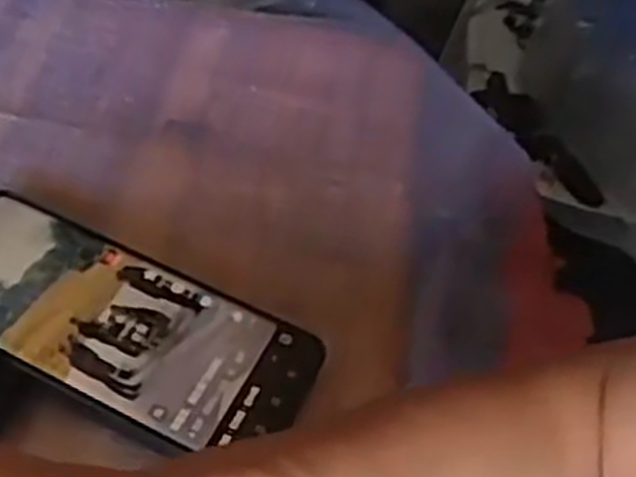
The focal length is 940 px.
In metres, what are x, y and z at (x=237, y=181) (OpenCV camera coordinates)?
(-0.041, -0.028, 0.465)

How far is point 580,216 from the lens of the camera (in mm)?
928

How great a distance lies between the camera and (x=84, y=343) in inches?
14.19

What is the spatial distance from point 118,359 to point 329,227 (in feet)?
0.469

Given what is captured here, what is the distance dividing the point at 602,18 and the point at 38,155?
59.4 cm

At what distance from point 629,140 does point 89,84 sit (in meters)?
0.566

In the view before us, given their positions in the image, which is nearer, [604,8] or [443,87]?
[443,87]

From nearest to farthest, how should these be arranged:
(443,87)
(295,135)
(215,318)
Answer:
(215,318) < (295,135) < (443,87)

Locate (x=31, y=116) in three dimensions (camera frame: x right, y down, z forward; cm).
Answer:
(-14.7, -6.4, 46.9)

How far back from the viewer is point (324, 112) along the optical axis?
53.1 centimetres

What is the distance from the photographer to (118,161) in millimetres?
454

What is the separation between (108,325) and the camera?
1.215 feet

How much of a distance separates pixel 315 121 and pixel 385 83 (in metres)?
0.065

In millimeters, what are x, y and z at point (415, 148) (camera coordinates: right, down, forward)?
(49, -47, 538)

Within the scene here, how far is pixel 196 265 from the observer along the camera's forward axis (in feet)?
1.409

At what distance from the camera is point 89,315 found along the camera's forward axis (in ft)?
1.215

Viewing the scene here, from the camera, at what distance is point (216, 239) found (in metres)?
0.438

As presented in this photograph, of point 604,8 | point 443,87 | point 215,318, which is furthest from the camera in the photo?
point 604,8

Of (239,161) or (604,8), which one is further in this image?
(604,8)

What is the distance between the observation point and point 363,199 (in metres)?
0.483

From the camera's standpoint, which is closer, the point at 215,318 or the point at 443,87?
the point at 215,318

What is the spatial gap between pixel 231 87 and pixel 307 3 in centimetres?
12.0

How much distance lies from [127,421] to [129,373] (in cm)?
2.2
